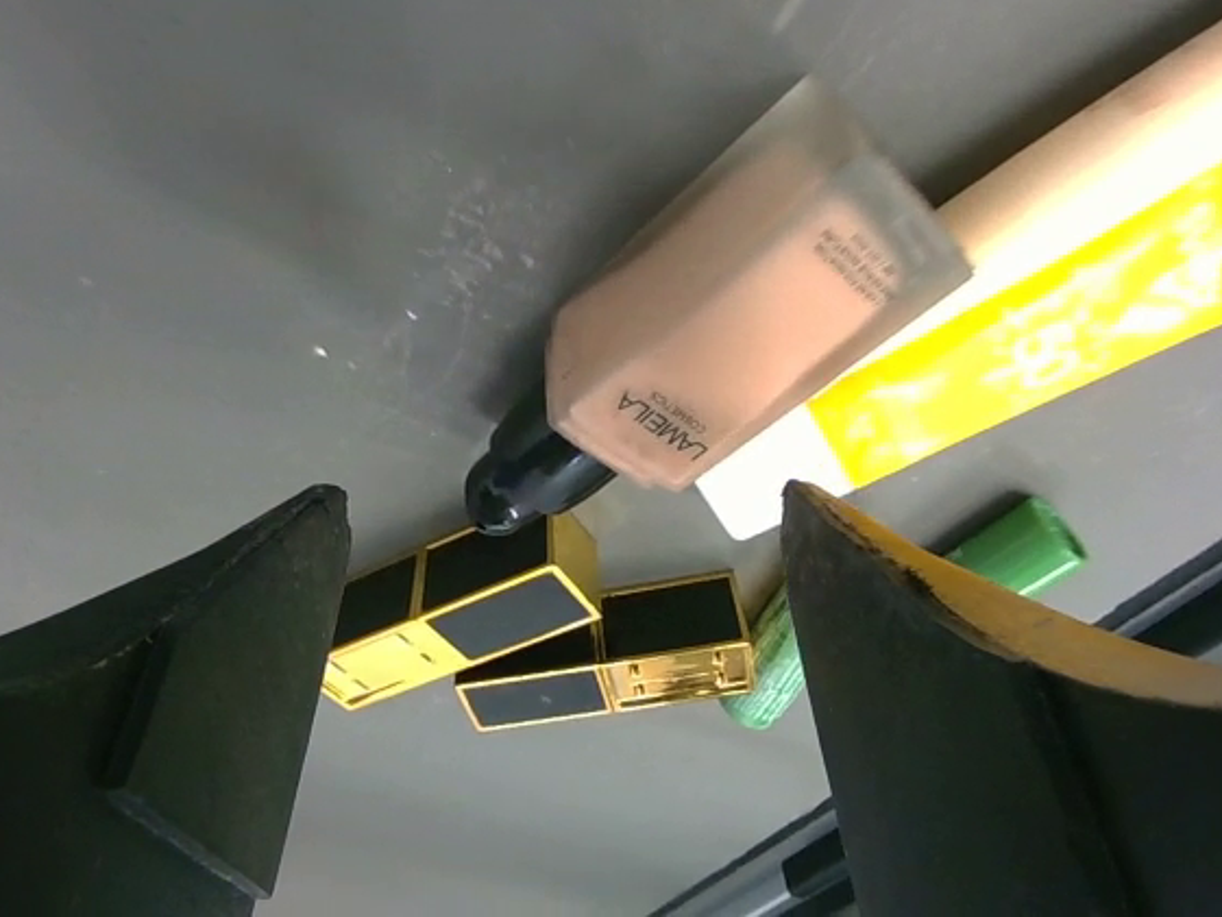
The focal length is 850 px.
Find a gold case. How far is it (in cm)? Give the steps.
Location: (469, 600)
Edge pixels: (431, 545), (476, 663)
Apparent size = √((476 - 431)² + (663 - 545)²) = 126 px
Physical size ≈ 3.0 cm
Depth = focal length · physical size / apparent size = 850 · 3.0 / 126 = 20.2 cm
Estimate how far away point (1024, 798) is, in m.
0.068
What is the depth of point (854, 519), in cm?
12.3
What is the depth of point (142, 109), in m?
0.142
